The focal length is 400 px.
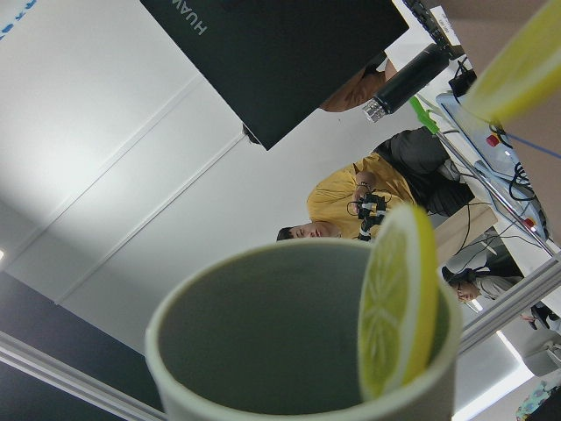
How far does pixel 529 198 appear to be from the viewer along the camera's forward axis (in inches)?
43.35

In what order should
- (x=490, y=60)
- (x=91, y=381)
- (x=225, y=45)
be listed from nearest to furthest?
1. (x=490, y=60)
2. (x=225, y=45)
3. (x=91, y=381)

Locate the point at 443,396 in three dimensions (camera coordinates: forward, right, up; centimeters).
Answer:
(9.6, 3.9, -4.4)

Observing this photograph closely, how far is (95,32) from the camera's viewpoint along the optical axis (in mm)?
2261

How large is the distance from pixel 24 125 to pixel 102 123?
43.2 cm

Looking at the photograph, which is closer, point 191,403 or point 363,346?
point 191,403

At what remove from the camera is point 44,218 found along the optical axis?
260.2cm

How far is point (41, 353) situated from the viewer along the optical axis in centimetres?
74.6

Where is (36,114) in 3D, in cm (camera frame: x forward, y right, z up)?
(236.3, -143.2, 55.4)

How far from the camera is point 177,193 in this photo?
268.2cm

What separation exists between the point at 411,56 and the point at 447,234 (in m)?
0.80

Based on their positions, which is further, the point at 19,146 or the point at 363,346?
the point at 19,146

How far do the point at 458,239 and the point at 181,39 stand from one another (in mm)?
1375

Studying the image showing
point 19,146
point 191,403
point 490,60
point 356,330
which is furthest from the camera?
point 19,146

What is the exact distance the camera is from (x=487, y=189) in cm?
127.9

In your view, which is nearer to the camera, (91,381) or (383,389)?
(383,389)

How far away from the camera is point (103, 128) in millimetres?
2456

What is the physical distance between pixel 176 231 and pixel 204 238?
0.20 meters

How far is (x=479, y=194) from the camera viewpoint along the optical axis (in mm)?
1602

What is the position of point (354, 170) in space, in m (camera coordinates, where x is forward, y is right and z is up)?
(2.079, 0.379, 0.198)

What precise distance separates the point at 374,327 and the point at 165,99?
253.9cm

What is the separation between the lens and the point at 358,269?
145mm

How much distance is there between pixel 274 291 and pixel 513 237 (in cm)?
175.9
